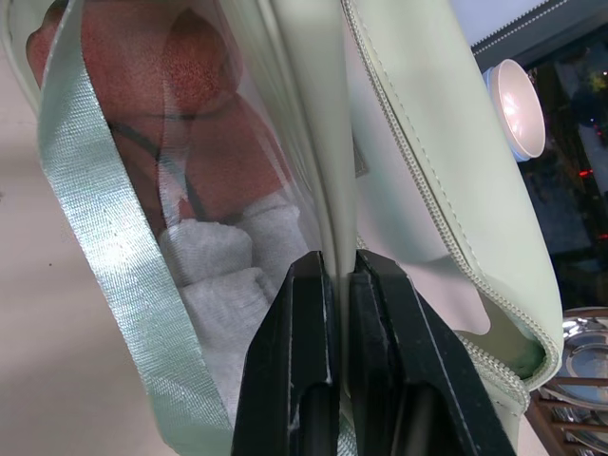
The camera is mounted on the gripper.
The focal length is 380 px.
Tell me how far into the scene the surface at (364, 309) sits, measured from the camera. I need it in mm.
69 mm
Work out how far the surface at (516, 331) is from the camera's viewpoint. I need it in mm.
116 mm
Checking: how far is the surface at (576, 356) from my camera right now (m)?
0.440 m
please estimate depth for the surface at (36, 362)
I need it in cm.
14.9 cm
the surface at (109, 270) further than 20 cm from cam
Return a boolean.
false
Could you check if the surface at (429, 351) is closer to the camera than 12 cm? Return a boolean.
true
